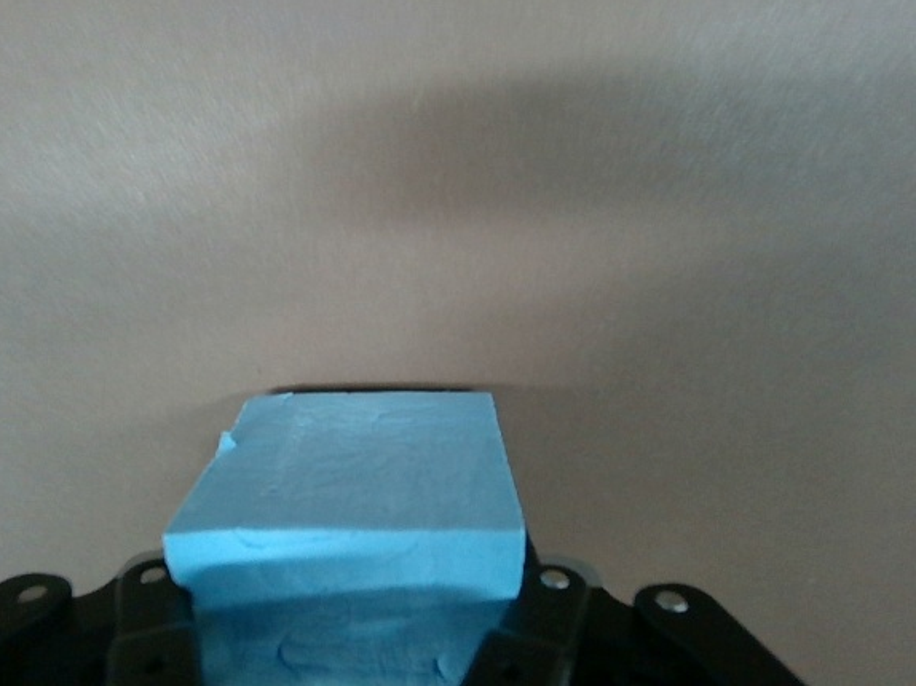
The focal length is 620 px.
[request] Does the small light sky-blue matte cube at column 332, row 493 stretch wider than 40 millimetres? Format: JSON
[reply] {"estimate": true}
